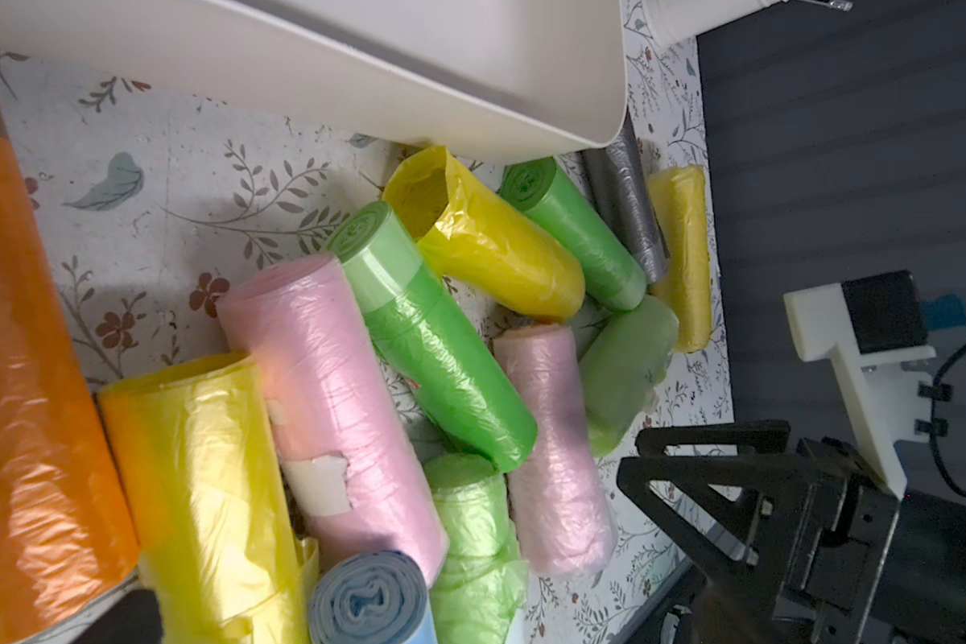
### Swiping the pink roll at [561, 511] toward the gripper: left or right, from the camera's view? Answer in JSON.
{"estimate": "left"}

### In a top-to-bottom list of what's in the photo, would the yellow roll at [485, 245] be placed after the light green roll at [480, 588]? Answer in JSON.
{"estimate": "no"}

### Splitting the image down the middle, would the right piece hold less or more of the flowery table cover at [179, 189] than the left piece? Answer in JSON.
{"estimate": "less"}

